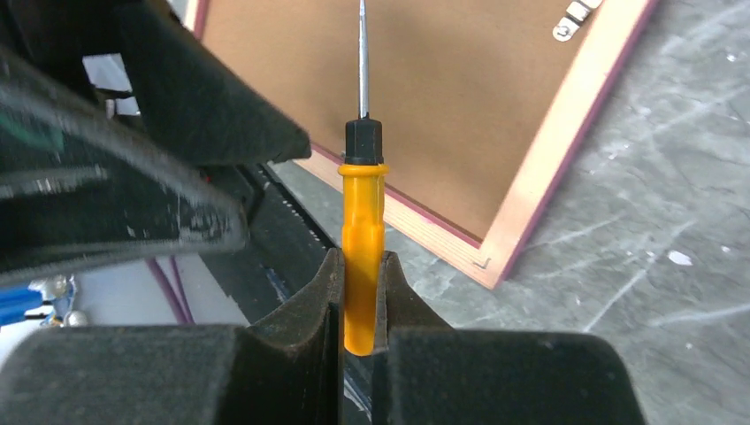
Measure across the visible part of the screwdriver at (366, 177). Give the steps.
Real span ≈ 1.5 cm
Opposite edges: (342, 176), (383, 179)
Span in the image = √((383 - 342)² + (179 - 176)²) = 41 px
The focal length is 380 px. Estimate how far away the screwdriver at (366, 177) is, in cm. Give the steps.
Depth = focal length · real span / span in the image = 380 · 1.5 / 41 = 13.9 cm
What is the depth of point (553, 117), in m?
0.169
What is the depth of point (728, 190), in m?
0.153
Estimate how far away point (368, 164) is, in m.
0.135
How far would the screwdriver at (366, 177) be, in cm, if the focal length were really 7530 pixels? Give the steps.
Depth = focal length · real span / span in the image = 7530 · 1.5 / 41 = 275.5 cm
